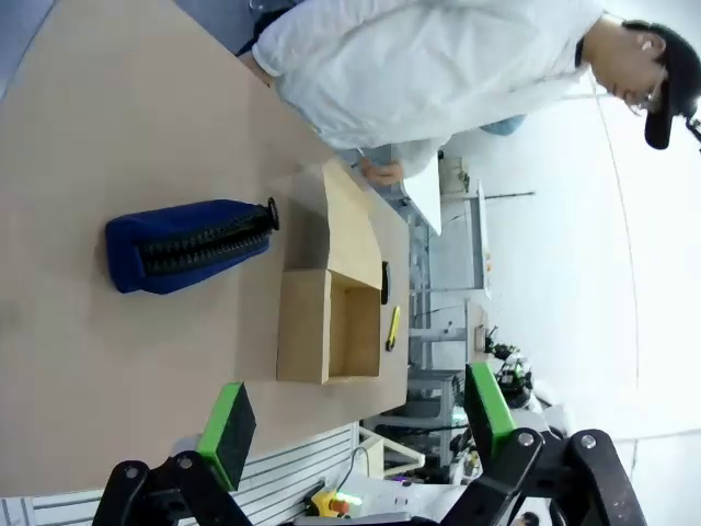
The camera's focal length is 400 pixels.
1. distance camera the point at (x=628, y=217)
3712 mm
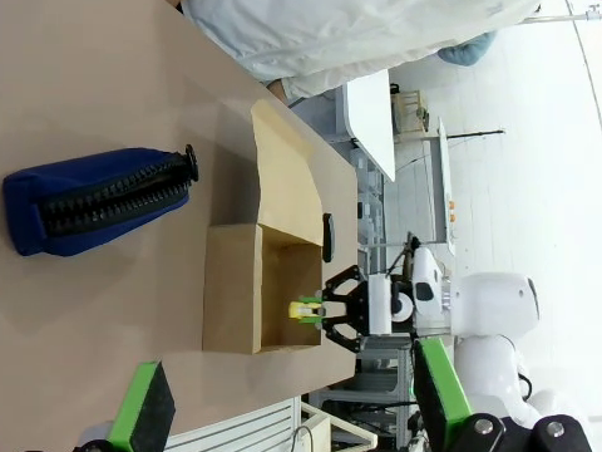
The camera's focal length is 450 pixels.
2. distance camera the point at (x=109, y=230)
382 mm
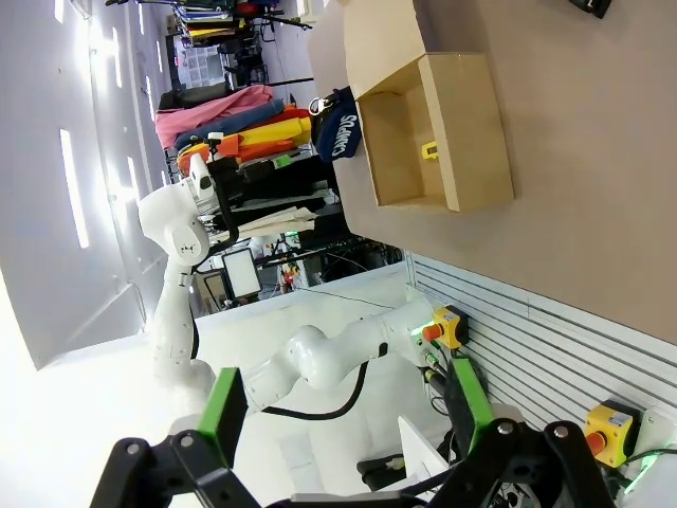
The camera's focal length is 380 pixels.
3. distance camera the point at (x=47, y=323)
1971 mm
